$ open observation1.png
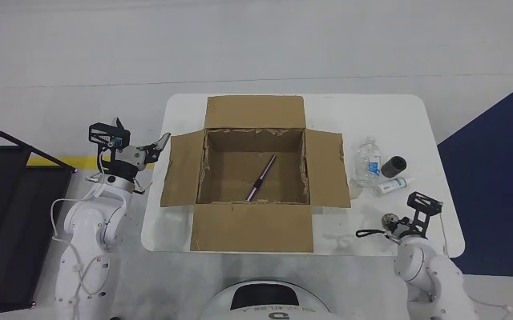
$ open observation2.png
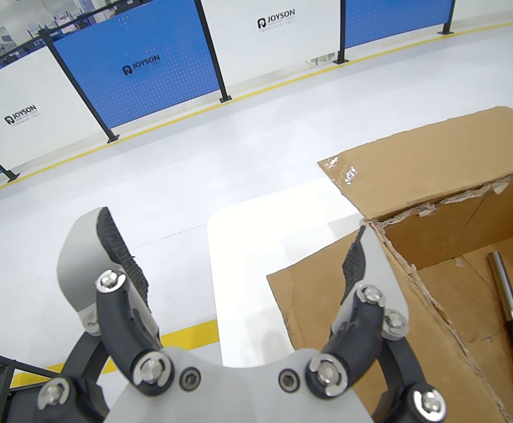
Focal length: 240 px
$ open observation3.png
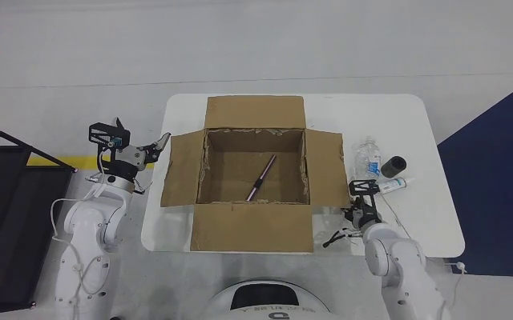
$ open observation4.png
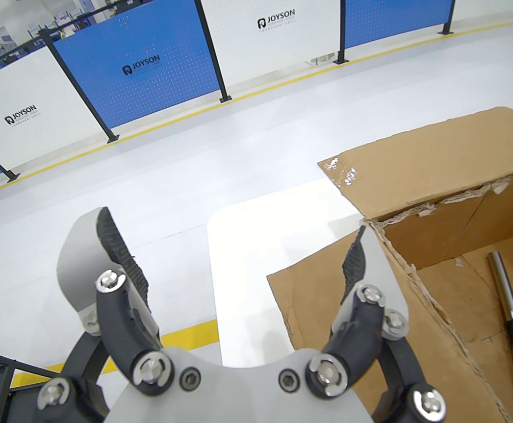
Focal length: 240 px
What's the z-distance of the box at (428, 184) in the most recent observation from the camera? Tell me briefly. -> Looks like 0.26m.
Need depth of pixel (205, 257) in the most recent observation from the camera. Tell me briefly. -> It's 1.29m away.
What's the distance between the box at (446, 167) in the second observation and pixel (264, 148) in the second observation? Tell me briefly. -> Roughly 1.68m in a straight line.
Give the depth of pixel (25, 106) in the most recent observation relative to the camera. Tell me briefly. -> About 2.16m from the camera.
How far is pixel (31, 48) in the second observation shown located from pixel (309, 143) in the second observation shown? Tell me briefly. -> About 2.72m.
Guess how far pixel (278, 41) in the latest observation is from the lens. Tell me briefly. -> It's roughly 2.48m from the lens.
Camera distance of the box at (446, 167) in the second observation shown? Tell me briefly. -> The box at (446, 167) in the second observation shown sits about 0.27m away.
